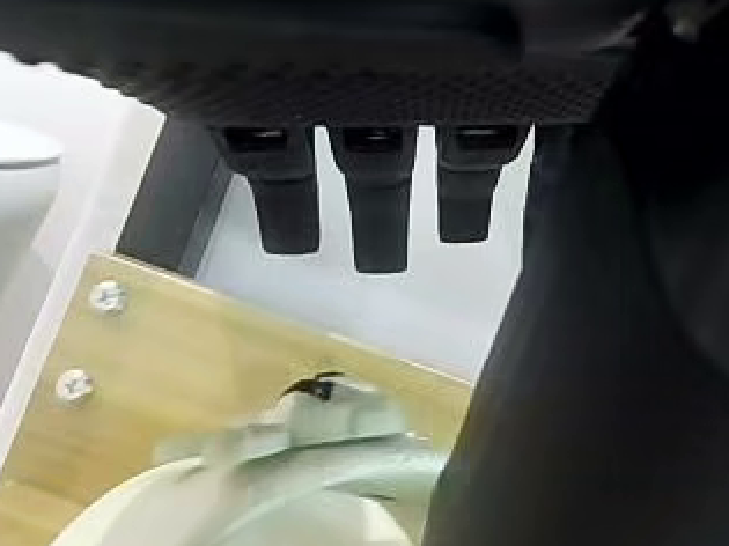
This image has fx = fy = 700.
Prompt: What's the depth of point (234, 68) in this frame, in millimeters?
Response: From the viewpoint of this photo, point (234, 68) is 73 mm away.

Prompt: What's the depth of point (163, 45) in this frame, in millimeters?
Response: From the viewpoint of this photo, point (163, 45) is 68 mm away.

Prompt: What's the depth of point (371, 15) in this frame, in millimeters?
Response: From the viewpoint of this photo, point (371, 15) is 60 mm away.

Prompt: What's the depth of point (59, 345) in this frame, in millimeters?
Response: From the viewpoint of this photo, point (59, 345) is 286 mm away.

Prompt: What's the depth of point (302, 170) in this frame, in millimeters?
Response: From the viewpoint of this photo, point (302, 170) is 135 mm away.

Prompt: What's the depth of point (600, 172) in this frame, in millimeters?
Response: From the viewpoint of this photo, point (600, 172) is 62 mm away.

